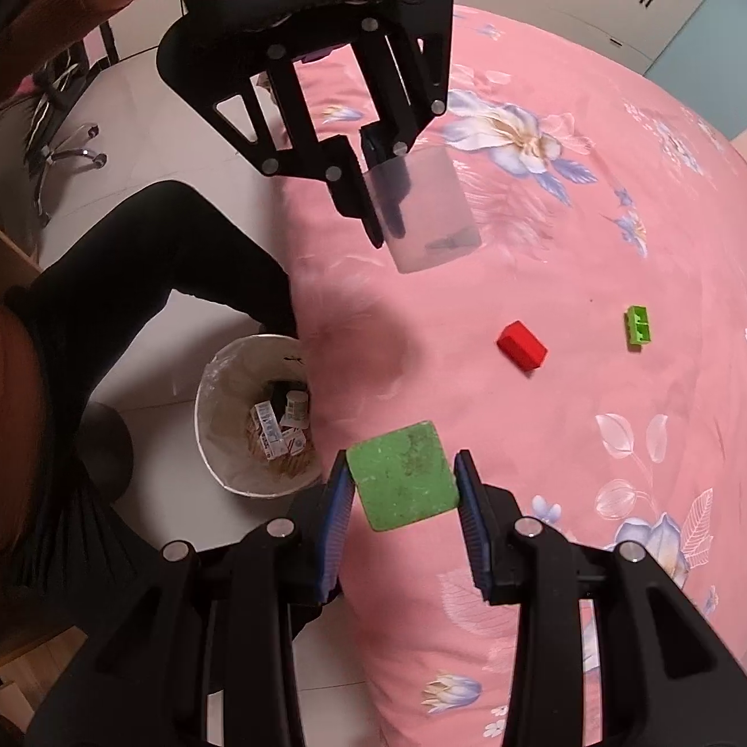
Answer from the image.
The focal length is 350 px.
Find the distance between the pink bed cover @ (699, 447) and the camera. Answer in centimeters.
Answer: 32.7 centimeters.
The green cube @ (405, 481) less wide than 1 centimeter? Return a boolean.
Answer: False
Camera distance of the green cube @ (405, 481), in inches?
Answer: 4.1 inches.
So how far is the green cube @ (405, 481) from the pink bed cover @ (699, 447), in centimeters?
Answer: 44.5 centimeters.
